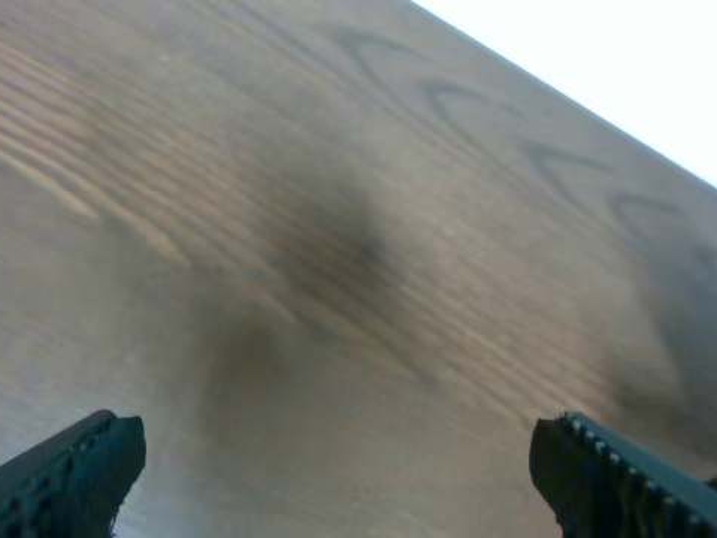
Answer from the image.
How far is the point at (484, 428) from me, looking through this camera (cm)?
From the lens, the point at (484, 428) is about 32.5 centimetres away.
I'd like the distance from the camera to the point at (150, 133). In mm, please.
The point at (150, 133) is at a depth of 320 millimetres.
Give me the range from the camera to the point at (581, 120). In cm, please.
The point at (581, 120) appears at a camera distance of 49.5 centimetres.
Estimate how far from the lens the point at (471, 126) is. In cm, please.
Measured from the camera, the point at (471, 126) is 43.4 centimetres away.
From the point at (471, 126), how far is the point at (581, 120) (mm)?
Measured point to point, the point at (471, 126) and the point at (581, 120) are 140 millimetres apart.
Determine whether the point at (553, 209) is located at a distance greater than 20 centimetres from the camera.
yes
